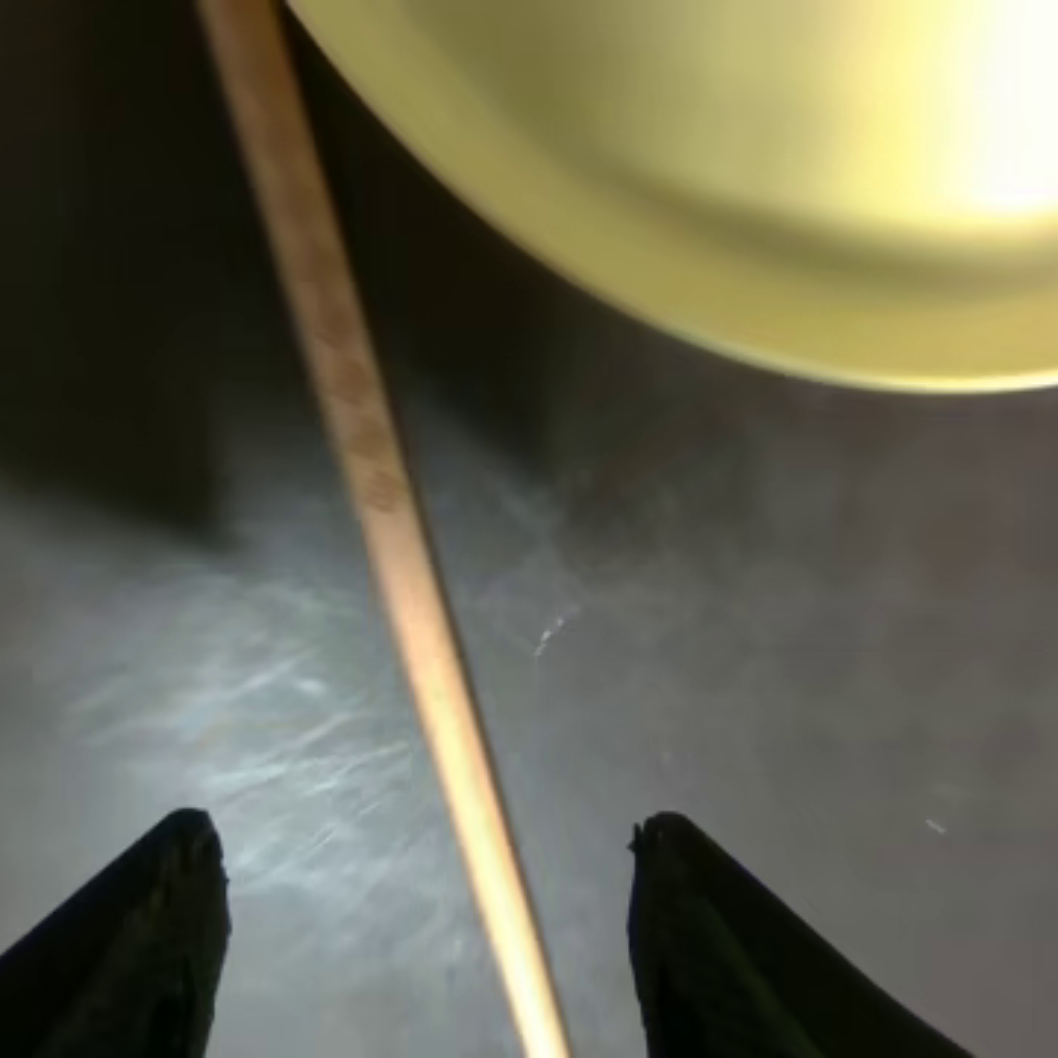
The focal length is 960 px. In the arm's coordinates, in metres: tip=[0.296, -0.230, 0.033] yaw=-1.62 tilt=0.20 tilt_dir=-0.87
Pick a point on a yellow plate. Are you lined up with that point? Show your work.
Yellow plate: at (947, 195)
Where the gripper would land: (365, 681)
Offset right in the picture ≈ 0.071 m
Offset up in the picture ≈ 0.065 m
Picture right, in the arm's axes = (cos(yaw), sin(yaw)) = (cos(-1.62), sin(-1.62)) = (-0.049, -0.999)
Picture up, in the arm's axes = (-sin(yaw), cos(yaw)) = (0.999, -0.049)
Move = offset right · picture right + offset up · picture up = 0.071 · (-0.049, -0.999) + 0.065 · (0.999, -0.049) = (0.061, -0.074) m
Target = tip + move = (0.296, -0.230) + (0.061, -0.074) = (0.357, -0.304) m
Length of the move = √(0.061² + (-0.074)²) = 0.096 m
Lined up (within 0.02 m)? 0.096 ≥ 0.02, so no
